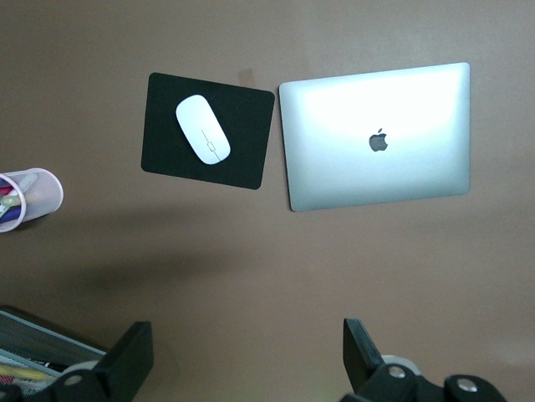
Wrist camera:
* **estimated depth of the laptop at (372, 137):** 53.0 centimeters
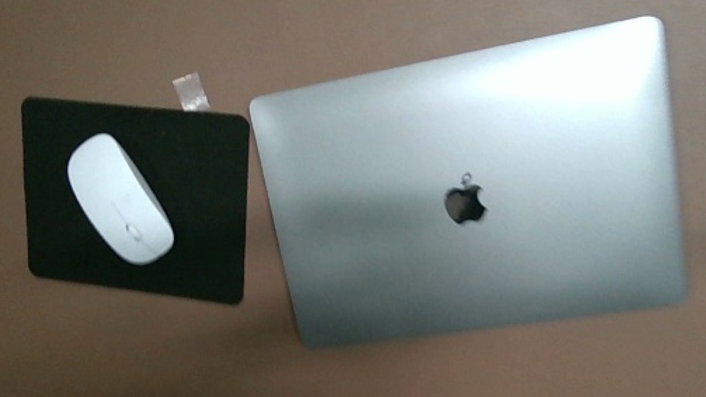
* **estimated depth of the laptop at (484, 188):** 41.3 centimeters
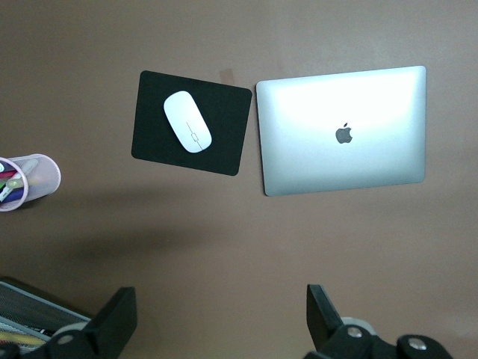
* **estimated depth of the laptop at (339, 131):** 53.1 centimeters
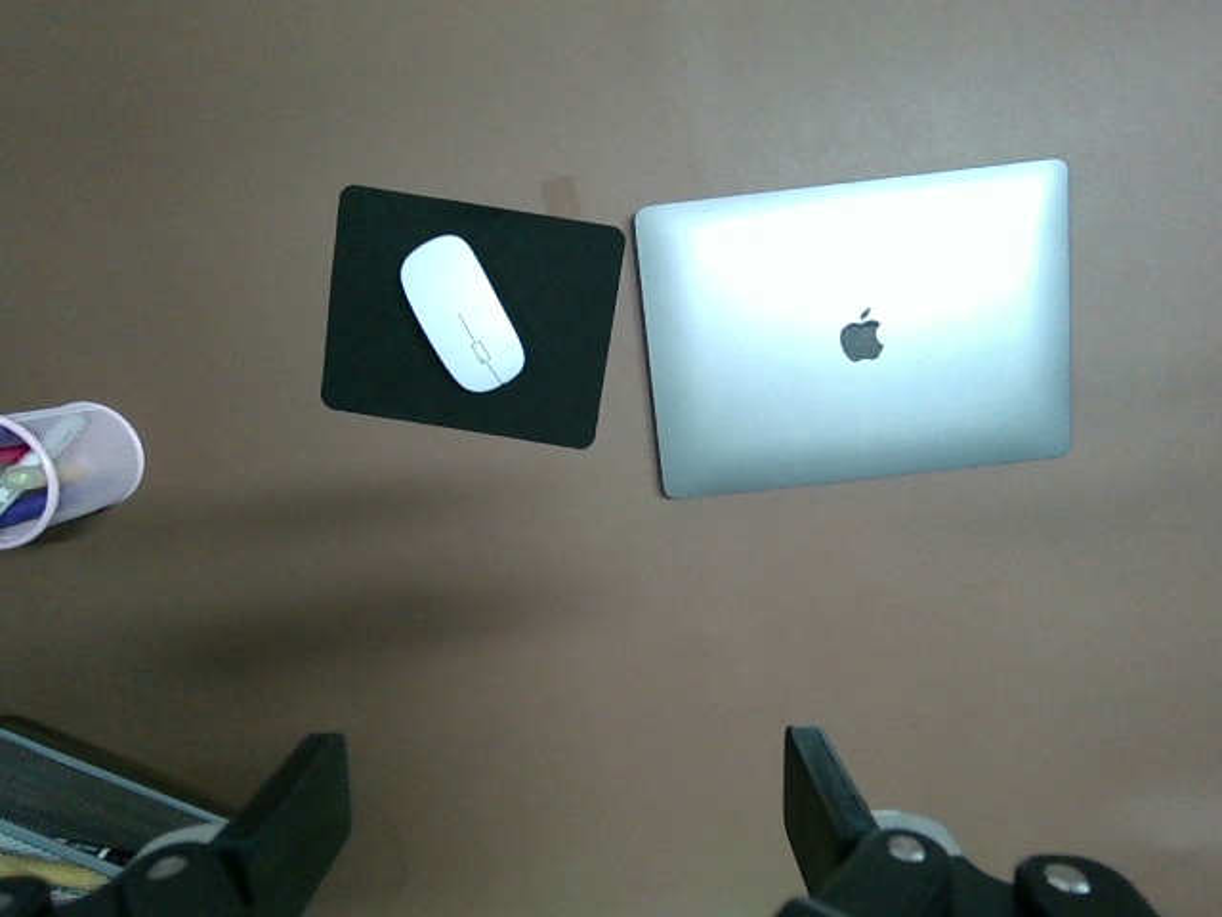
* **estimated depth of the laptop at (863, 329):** 53.2 centimeters
